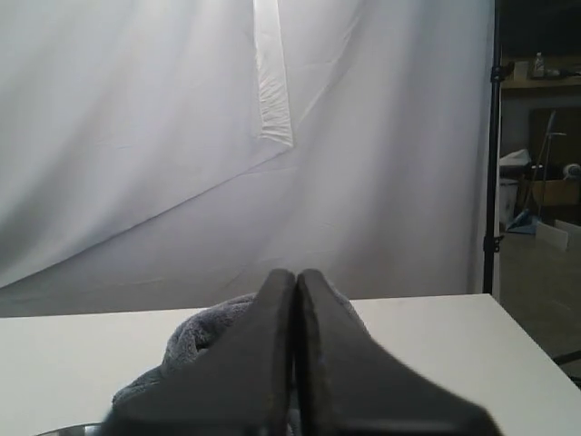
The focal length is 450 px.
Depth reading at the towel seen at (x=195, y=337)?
18.0 in

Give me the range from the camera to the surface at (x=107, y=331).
26.4 in

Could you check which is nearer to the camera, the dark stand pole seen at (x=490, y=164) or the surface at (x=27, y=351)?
the surface at (x=27, y=351)

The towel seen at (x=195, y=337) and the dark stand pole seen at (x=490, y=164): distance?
36.3 in

